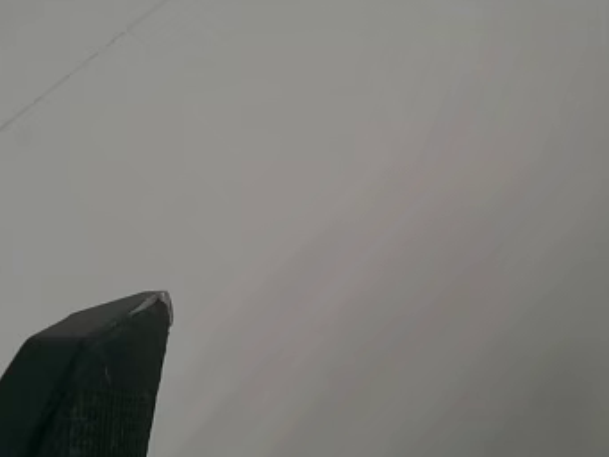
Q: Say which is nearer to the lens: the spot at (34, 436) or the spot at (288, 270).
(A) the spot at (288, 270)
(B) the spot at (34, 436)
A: (B) the spot at (34, 436)
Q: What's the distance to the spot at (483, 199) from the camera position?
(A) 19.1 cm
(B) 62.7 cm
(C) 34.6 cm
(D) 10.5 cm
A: (A) 19.1 cm
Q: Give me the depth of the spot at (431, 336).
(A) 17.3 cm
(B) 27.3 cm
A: (A) 17.3 cm
